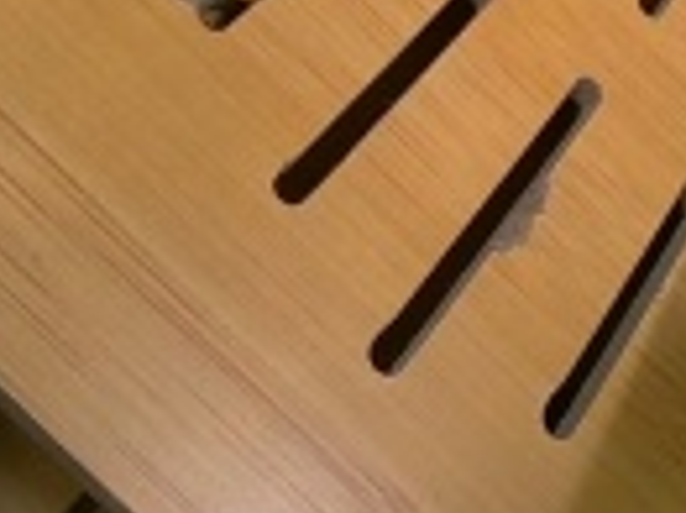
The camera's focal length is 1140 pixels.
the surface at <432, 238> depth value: 102 millimeters
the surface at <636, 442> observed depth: 104 millimeters
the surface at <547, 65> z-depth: 115 millimeters
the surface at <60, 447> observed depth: 83 millimeters
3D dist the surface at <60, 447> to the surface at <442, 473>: 31 millimeters
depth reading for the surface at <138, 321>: 88 millimeters
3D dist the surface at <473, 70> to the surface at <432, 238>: 19 millimeters
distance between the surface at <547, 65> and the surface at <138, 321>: 52 millimeters
